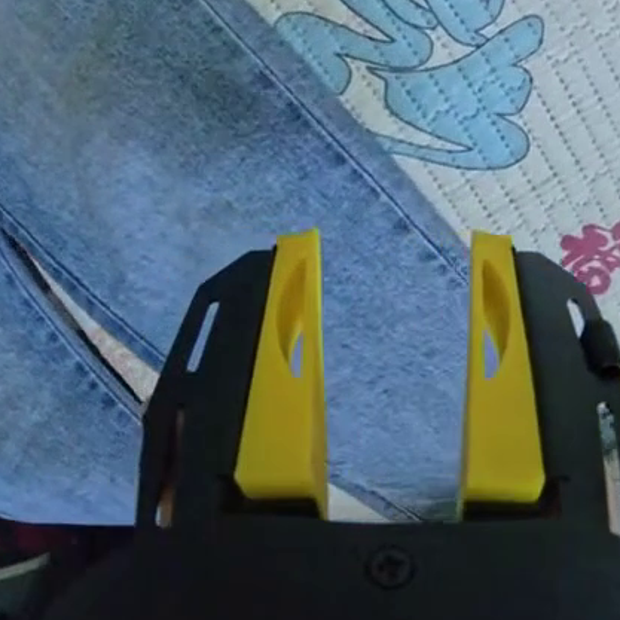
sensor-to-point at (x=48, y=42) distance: 19.1 cm.
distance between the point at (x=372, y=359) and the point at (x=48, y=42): 27.2 cm.
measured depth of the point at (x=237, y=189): 21.3 cm.
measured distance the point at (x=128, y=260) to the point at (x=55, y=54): 13.1 cm.
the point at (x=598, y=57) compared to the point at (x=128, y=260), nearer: The point at (x=598, y=57).
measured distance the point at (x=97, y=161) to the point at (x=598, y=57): 27.4 cm.
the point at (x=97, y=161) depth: 22.0 cm.
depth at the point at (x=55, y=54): 19.4 cm.
